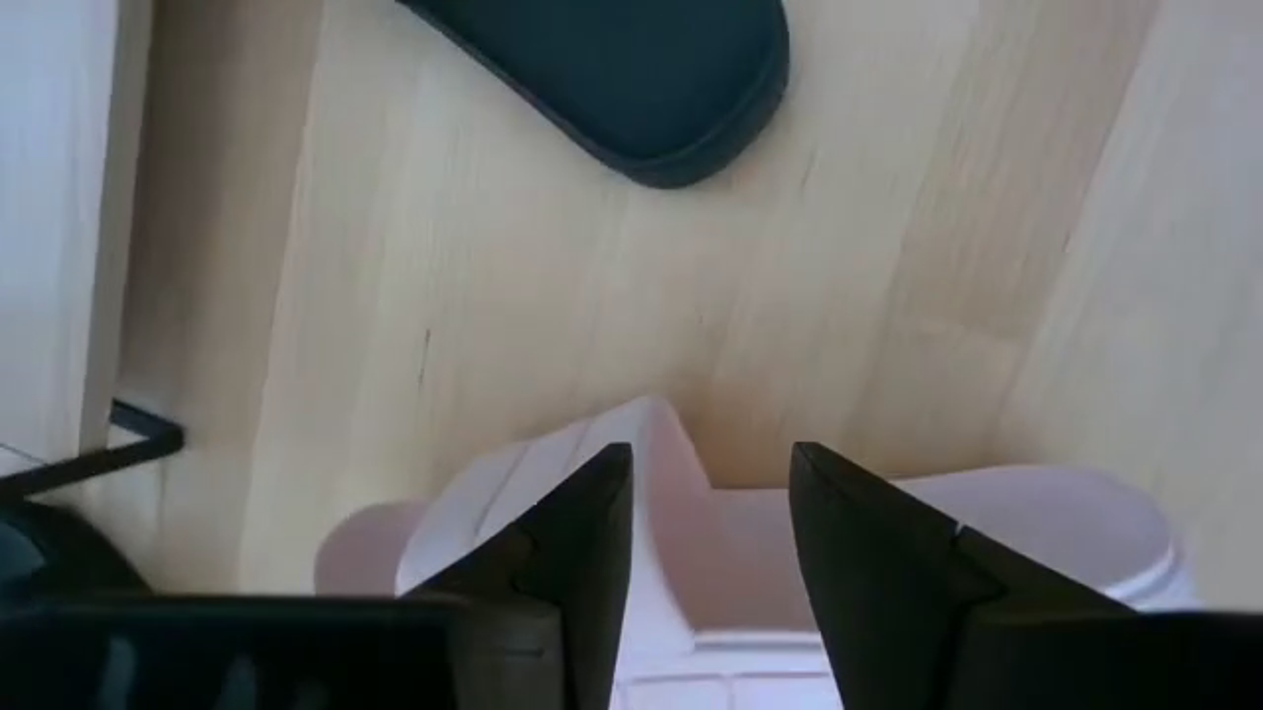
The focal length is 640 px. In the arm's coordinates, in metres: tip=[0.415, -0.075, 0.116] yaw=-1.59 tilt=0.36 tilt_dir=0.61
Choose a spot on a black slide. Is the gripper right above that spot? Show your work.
Black slide: at (656, 75)
Where the gripper would land: (740, 394)
Offset right in the image ≈ -0.024 m
Offset up in the image ≈ 0.101 m
Image right, in the arm's axes = (cos(yaw), sin(yaw)) = (cos(-1.59), sin(-1.59)) = (-0.019, -1.000)
Image up, in the arm's axes = (-sin(yaw), cos(yaw)) = (1.000, -0.019)
Move = offset right · image right + offset up · image up = -0.024 · (-0.019, -1.000) + 0.101 · (1.000, -0.019) = (0.101, 0.022) m
New position = tip + move = (0.415, -0.075) + (0.101, 0.022) = (0.516, -0.053) m
Length of the move = √(0.101² + 0.022²) = 0.103 m
Lined up (within 0.02 m)? 0.103 ≥ 0.02, so no
